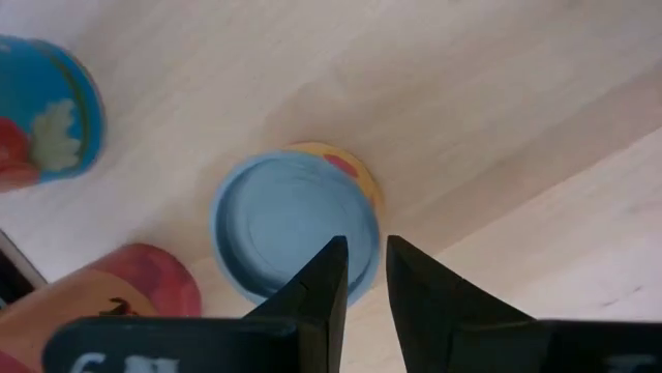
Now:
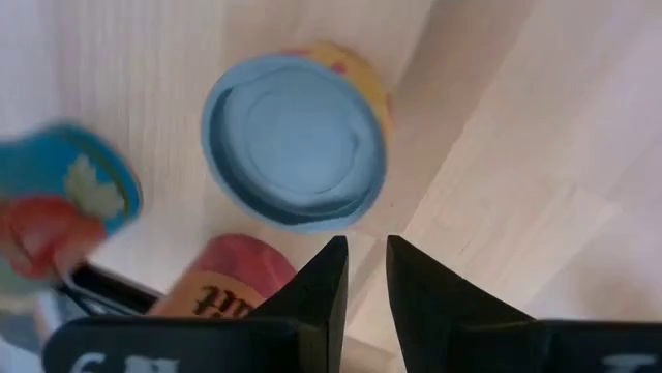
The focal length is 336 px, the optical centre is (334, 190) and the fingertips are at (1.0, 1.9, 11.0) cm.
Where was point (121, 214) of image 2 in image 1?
[65, 170]
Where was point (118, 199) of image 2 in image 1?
[73, 156]
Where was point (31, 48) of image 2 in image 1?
out of view
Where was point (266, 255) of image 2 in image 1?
[186, 287]
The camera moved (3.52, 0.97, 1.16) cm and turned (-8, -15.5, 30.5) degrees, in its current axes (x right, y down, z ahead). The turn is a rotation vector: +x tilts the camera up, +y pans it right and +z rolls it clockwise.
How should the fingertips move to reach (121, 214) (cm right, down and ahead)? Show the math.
In image 1: (65, 170)
Lens distortion: small
With the camera's turn undone = (65, 170) rotated by (8, 15.5, -30.5) degrees = (199, 228)
Shift in x = 199 - 121 = 78 px
Pixels from centre = 199 - 334 = -135 px
Depth = (focal length * move right - pixels from centre * move ahead) / shift = (336 * 3.52 - (-135) * 1.16) / 78 = (1182.72 - (-156.6)) / 78 = 1339.32 / 78 = 17.2 cm
Right of the camera = (x - centre x) * depth / focal length = (121 - 334) * 17.2 / 336 = -10.9 cm
Down from the camera = (y - centre y) * depth / focal length = (214 - 190) * 17.2 / 336 = 1.2 cm
From the fingertips = (right, down, depth) - fingertips = (-10.9, 1.2, 17.2) - (1.0, 1.9, 11.0) = (-11.9, -0.7, 6.2) cm
Between the fingers? no
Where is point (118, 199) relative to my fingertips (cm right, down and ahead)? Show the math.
In image 1: (73, 156)
Lens distortion: small
With the camera's turn undone = (73, 156) rotated by (8, 15.5, -30.5) degrees = (197, 215)
Shift in x = 197 - 118 = 79 px
Pixels from centre = 197 - 334 = -137 px
Depth = (focal length * move right - pixels from centre * move ahead) / shift = (336 * 3.52 - (-137) * 1.16) / 79 = (1182.72 - (-158.92)) / 79 = 1341.64 / 79 = 17.0 cm
Right of the camera = (x - centre x) * depth / focal length = (118 - 334) * 17.0 / 336 = -10.9 cm
Down from the camera = (y - centre y) * depth / focal length = (199 - 190) * 17.0 / 336 = 0.5 cm
From the fingertips = (right, down, depth) - fingertips = (-10.9, 0.5, 17.0) - (1.0, 1.9, 11.0) = (-11.9, -1.4, 6.0) cm
Between the fingers? no
